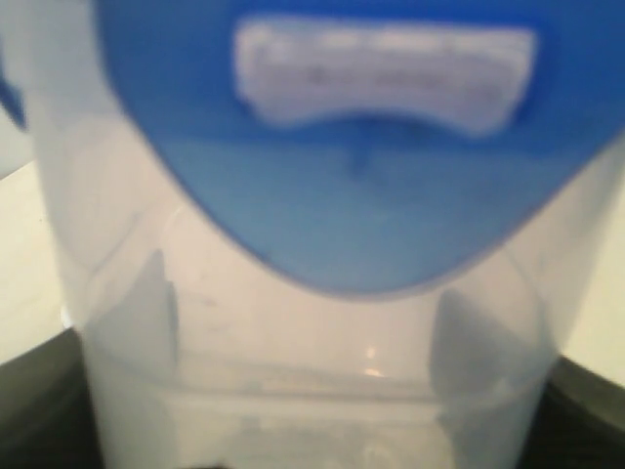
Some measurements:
Between the surface at (14, 162) and the surface at (61, 308), the lens is nearest to the surface at (61, 308).
Along the camera's viewing axis, the surface at (578, 341) is 262 millimetres out.
Going straight from the surface at (578, 341) to the surface at (14, 162) covers 543 millimetres.
The z-distance from the camera to the surface at (614, 304) is 283 millimetres.
The segment joining the surface at (61, 308) and the surface at (614, 304) has a length of 344 millimetres.
